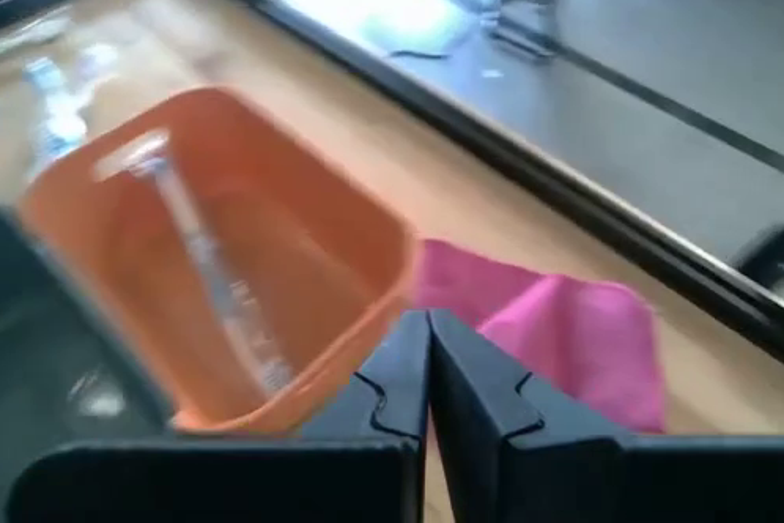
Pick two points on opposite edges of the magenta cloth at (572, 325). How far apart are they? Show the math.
Physical size ~ 15.0 cm
Edges: (427, 241), (662, 378)
Apparent size = sqrt((662 - 427)**2 + (378 - 241)**2) = 272 px
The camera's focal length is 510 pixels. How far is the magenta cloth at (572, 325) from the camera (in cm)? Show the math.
Depth = focal length * physical size / apparent size = 510 * 15.0 / 272 = 28.1 cm
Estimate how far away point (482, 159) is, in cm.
39.0
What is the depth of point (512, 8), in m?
1.987
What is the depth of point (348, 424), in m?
0.060
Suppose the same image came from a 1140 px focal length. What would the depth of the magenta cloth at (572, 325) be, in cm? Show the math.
Depth = focal length * physical size / apparent size = 1140 * 15.0 / 272 = 62.9 cm
